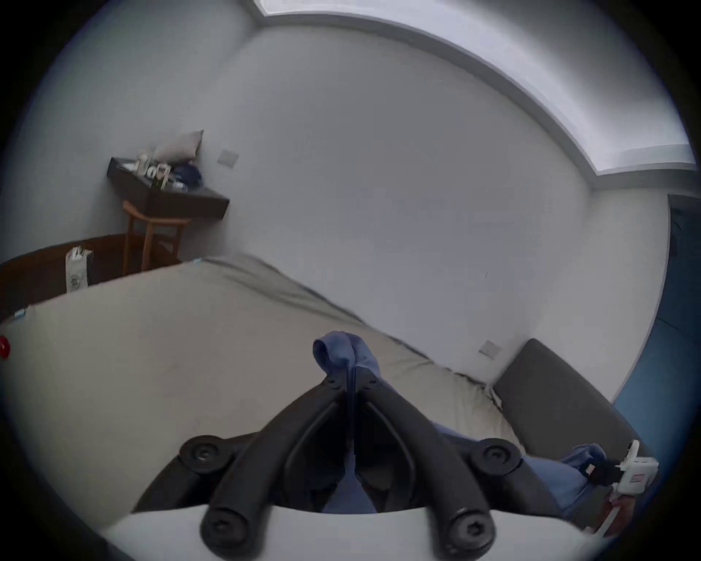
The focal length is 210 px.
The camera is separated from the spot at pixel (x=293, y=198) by 111.6 centimeters.
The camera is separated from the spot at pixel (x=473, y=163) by 94.0 centimeters.
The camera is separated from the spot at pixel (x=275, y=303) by 88.8 centimeters.
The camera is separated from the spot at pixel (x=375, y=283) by 116.2 centimeters.
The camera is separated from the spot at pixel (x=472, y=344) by 116.5 centimeters.
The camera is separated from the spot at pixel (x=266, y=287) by 95.1 centimeters.
